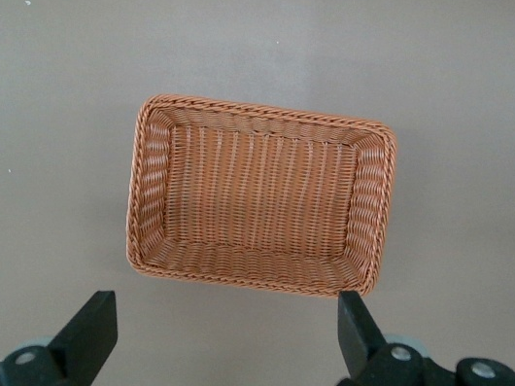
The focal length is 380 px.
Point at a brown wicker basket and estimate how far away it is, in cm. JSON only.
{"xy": [260, 196], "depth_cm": 55.7}
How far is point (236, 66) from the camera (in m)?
0.549
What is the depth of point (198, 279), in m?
0.510
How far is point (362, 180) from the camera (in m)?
0.538
